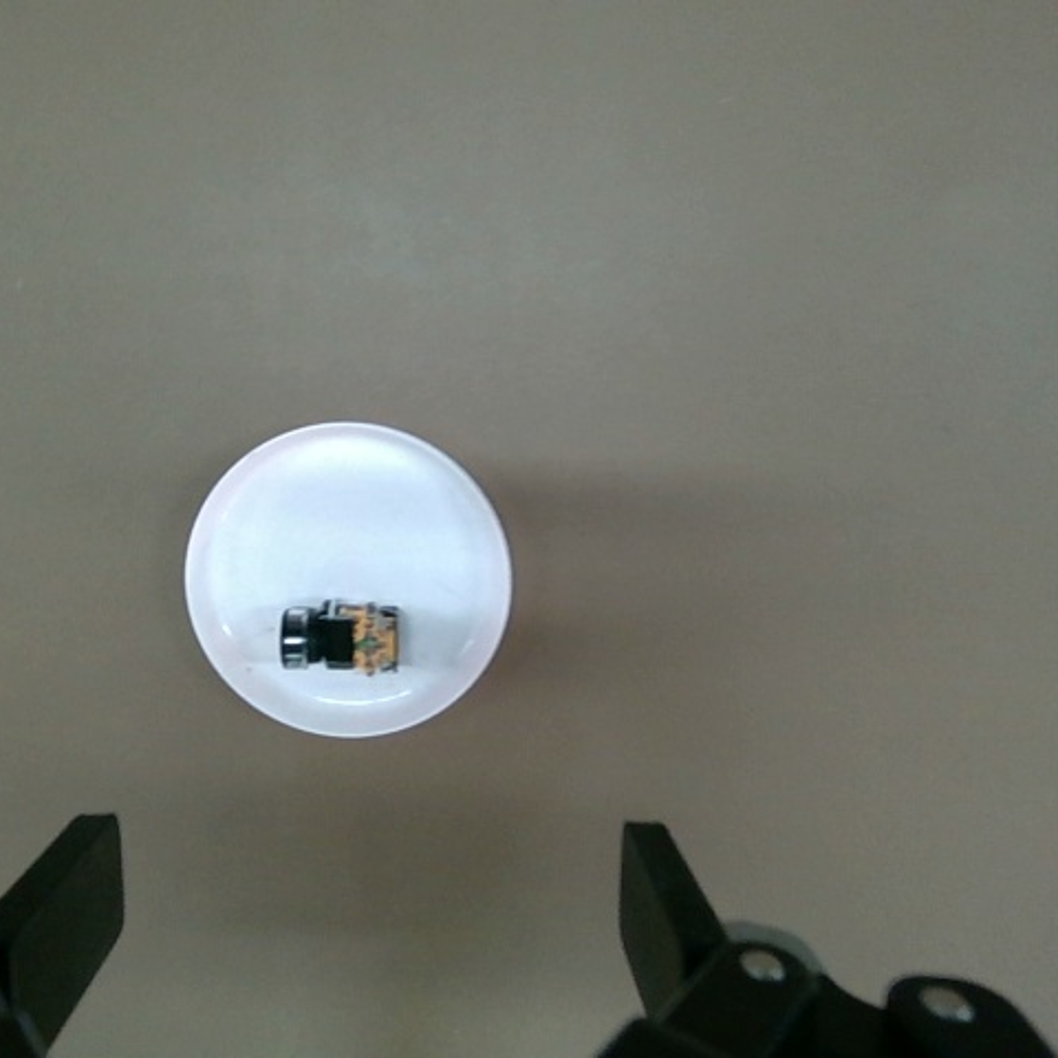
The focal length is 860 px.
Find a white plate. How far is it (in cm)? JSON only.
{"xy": [353, 512], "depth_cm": 49.1}
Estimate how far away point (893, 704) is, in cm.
51.2
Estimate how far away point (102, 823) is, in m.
0.145
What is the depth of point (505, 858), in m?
0.536
